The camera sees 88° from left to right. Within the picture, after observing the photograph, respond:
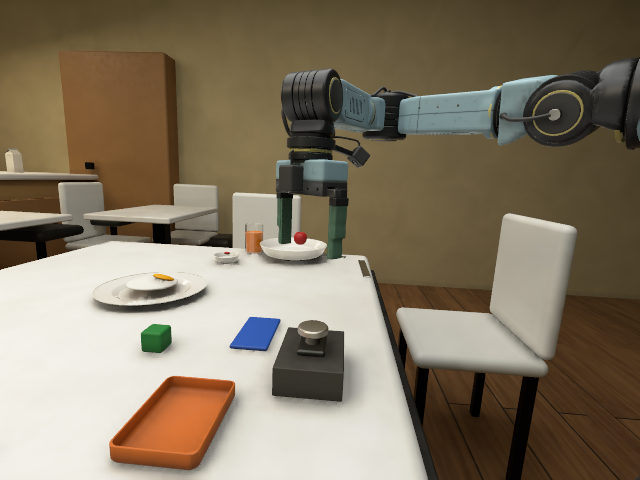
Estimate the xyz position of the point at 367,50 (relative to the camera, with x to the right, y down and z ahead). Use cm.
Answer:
(44.7, -178.1, 310.7)

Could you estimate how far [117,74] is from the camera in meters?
3.127

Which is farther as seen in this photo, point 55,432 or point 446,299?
point 446,299

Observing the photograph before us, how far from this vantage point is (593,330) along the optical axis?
2544 mm

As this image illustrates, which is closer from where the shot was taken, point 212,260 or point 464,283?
point 212,260

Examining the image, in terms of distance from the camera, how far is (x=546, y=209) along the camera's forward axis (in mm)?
3239

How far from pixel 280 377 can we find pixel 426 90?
3291 millimetres

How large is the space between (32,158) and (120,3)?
1.859m

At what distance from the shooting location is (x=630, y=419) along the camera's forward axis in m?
1.566

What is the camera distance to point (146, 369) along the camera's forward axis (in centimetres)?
52.4

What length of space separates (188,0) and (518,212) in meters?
3.791

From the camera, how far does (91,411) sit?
0.428 metres

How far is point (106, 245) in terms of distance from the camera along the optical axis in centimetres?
136.4

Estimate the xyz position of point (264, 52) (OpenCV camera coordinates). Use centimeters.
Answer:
(-53.4, -180.3, 317.9)

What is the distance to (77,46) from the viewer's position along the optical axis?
3303 mm

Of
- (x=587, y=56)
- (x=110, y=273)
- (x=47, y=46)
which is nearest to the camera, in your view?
(x=110, y=273)

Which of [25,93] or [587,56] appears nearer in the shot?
[587,56]

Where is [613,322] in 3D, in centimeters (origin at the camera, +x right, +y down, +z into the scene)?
(241.1, 67.8, 271.6)

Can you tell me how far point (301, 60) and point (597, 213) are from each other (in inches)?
126.90

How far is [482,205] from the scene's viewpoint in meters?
3.279

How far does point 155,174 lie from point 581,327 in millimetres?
3970

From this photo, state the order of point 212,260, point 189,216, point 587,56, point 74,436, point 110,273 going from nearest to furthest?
point 74,436
point 110,273
point 212,260
point 189,216
point 587,56

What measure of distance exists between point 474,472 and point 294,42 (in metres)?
3.444
